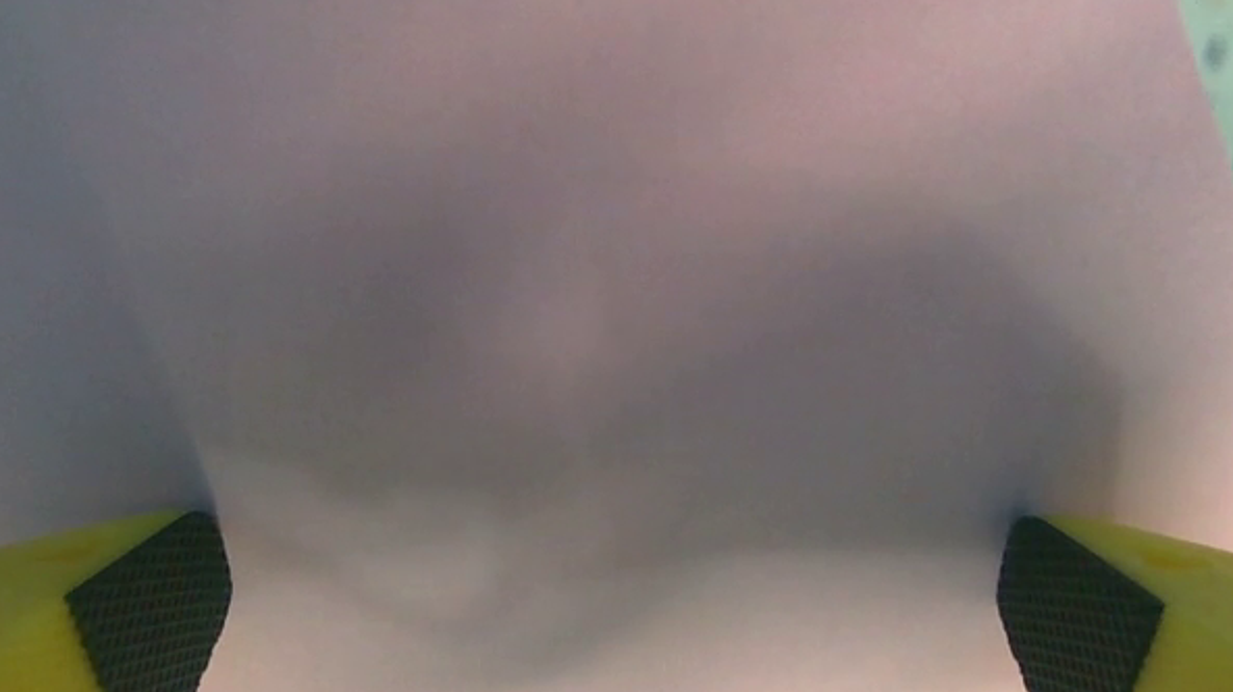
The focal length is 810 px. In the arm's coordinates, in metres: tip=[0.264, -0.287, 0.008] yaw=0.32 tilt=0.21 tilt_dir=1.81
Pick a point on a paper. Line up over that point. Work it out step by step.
Paper: at (662, 181)
Spot straight below the gripper: (609, 549)
Offset right in the image ≈ 0.006 m
Offset up in the image ≈ 0.042 m
Image right, in the arm's axes = (cos(yaw), sin(yaw)) = (cos(0.32), sin(0.32)) = (0.949, 0.315)
Image up, in the arm's axes = (-sin(yaw), cos(yaw)) = (-0.315, 0.949)
Move = offset right × image right + offset up × image up = 0.006 × (0.949, 0.315) + 0.042 × (-0.315, 0.949) = (-0.008, 0.042) m
New position = tip + move = (0.264, -0.287) + (-0.008, 0.042) = (0.256, -0.245) m
Length of the move = √((-0.008)² + 0.042²) = 0.043 m
Lined up before the move (within 0.02 m)? 0.043 ≥ 0.02, so no
